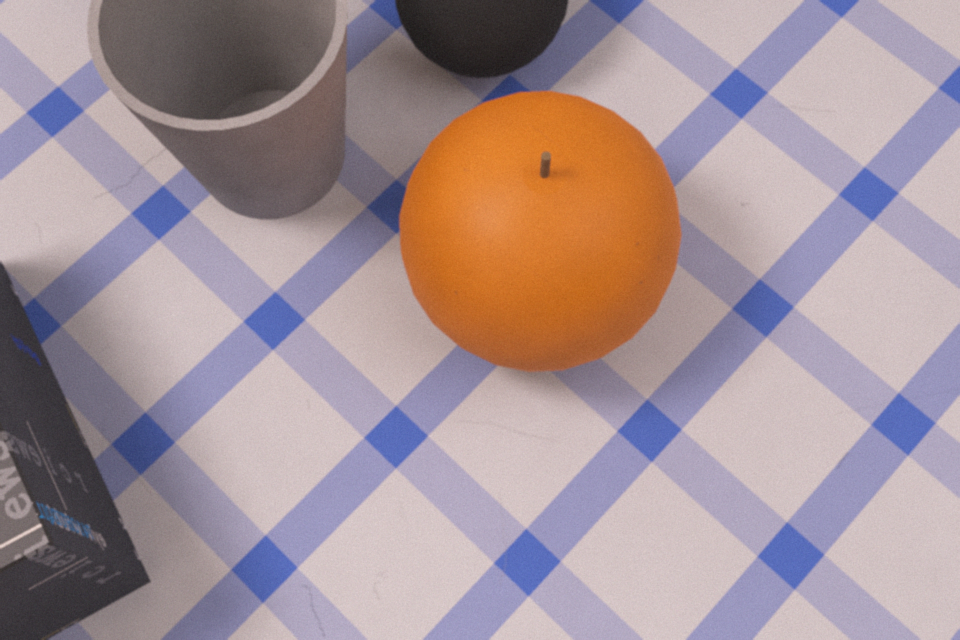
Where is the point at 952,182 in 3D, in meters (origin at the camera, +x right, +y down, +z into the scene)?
(0.155, -0.045, 0.371)

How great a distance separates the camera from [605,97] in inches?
15.08

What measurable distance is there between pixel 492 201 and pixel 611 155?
0.03 metres

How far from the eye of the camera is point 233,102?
14.94 inches

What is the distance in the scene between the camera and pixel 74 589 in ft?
0.97

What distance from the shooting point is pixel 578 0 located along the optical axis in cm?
39.6

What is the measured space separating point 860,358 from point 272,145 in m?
0.19

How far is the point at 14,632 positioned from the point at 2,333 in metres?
0.08

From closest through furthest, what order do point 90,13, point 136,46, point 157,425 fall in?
point 90,13 < point 136,46 < point 157,425

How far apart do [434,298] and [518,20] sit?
0.315ft

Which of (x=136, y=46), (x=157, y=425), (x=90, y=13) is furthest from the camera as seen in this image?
(x=157, y=425)

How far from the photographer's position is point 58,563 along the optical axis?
0.891ft

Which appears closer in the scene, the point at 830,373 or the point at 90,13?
the point at 90,13

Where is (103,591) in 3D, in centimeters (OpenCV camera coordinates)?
(-10.4, 7.5, 31.3)

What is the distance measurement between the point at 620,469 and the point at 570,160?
0.10 m

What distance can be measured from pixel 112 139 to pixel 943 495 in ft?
0.95

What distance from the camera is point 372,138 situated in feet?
1.24

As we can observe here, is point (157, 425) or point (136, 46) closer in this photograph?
point (136, 46)

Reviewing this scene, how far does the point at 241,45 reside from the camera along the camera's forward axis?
1.181 ft

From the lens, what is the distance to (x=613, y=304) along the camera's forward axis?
0.30 metres

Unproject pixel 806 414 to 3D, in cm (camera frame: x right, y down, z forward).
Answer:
(10.0, 2.9, 34.6)

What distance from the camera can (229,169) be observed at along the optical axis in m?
0.32

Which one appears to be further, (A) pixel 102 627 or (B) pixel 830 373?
(B) pixel 830 373
